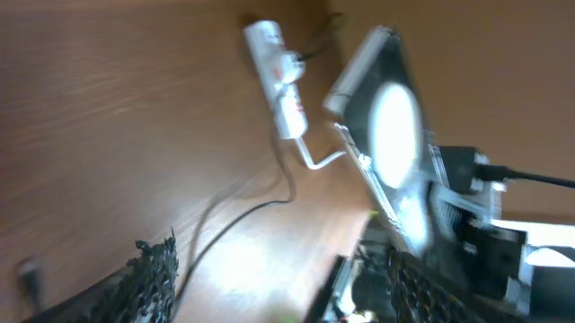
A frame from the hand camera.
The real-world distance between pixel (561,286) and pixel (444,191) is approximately 144 millimetres.
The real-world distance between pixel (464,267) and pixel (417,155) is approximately 98 millimetres.
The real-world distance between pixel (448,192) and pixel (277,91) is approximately 364 millimetres.
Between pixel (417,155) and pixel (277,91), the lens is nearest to pixel (417,155).
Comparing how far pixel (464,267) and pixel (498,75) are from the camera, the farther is pixel (498,75).
